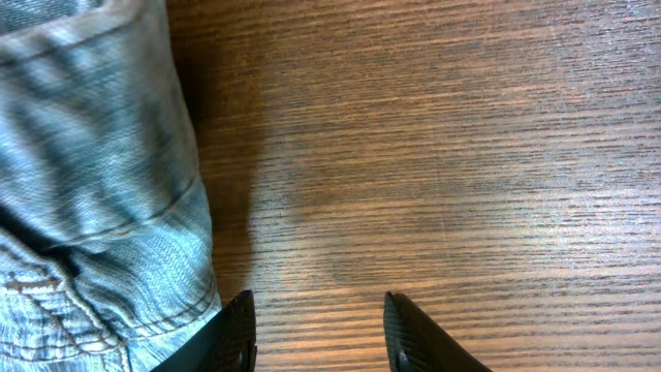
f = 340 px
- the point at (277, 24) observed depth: 9cm
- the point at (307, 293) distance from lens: 13cm
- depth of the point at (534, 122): 10cm
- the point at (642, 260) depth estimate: 11cm
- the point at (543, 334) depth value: 13cm
